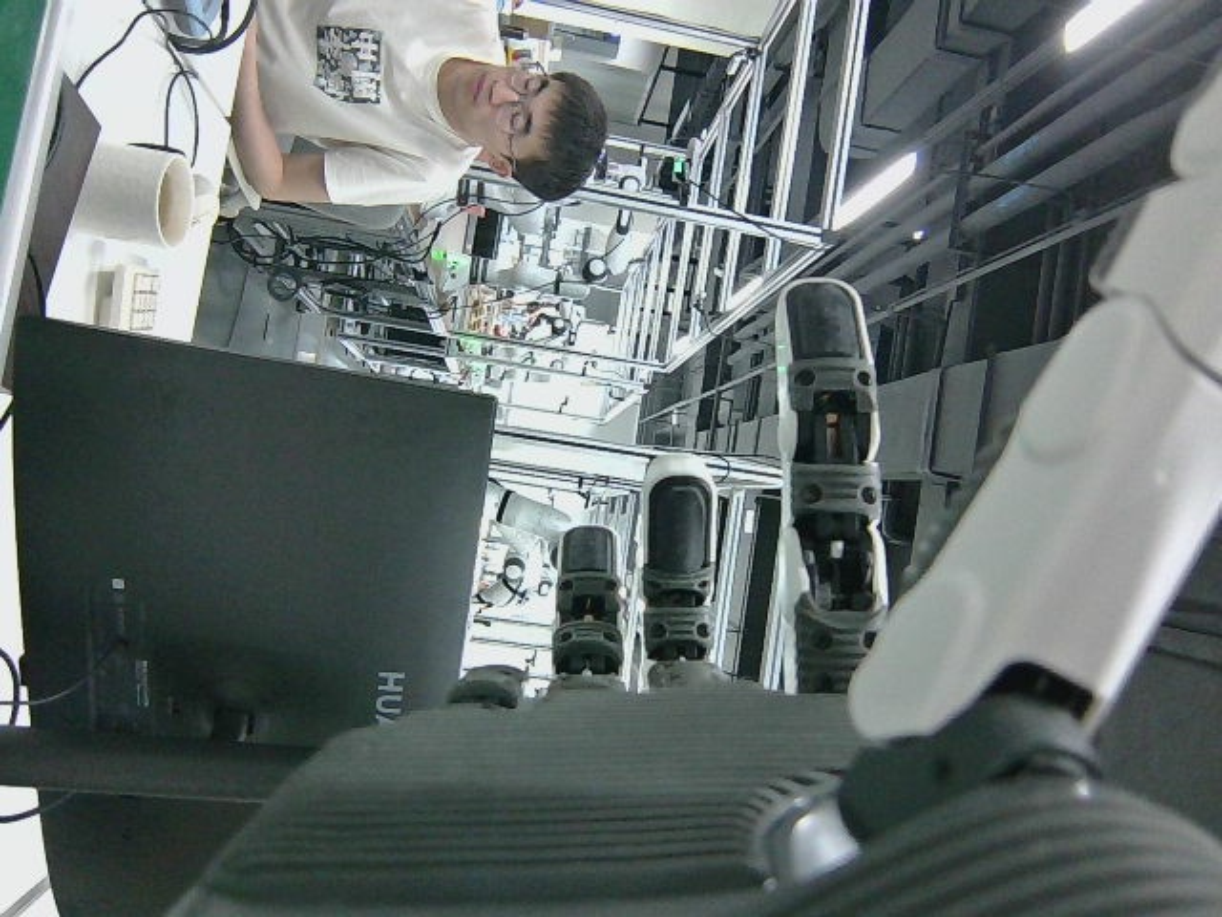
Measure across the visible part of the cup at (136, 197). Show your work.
Real size ≈ 8.4 cm
Endpoints: (130, 239), (144, 147)
Size in the image = √((144 - 130)² + (239 - 147)²) = 93 px
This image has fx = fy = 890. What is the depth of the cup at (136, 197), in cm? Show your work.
Depth = focal length × real size / size in the image = 890 × 8.4 / 93 = 80.4 cm
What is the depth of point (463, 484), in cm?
60.5
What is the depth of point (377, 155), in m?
1.528
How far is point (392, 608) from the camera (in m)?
0.633
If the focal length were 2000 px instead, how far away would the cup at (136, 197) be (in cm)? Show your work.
Depth = focal length × real size / size in the image = 2000 × 8.4 / 93 = 180.6 cm
